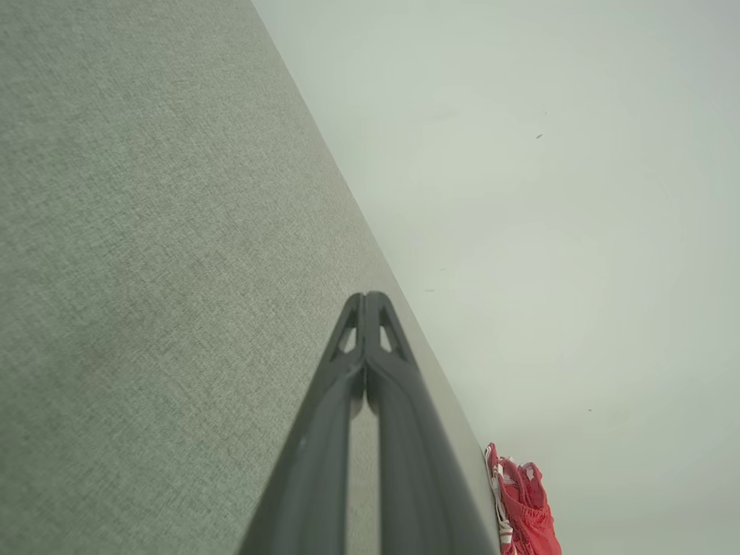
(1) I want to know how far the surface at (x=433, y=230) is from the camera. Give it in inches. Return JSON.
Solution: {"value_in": 25.8}
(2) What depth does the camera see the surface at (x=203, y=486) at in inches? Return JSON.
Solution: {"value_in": 6.1}
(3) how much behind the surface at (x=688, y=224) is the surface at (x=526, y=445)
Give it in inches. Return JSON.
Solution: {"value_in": 9.9}
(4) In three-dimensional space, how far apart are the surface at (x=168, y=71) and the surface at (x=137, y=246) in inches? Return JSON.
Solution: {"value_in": 5.3}
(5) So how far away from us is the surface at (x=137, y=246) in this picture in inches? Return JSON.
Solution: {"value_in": 6.5}
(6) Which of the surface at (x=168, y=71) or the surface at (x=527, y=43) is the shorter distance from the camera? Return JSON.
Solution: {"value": "surface at (x=168, y=71)"}
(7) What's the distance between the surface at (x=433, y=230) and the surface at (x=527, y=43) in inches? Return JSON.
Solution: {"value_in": 11.7}
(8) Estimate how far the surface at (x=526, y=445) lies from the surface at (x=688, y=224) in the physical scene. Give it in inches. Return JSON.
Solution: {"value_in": 22.2}
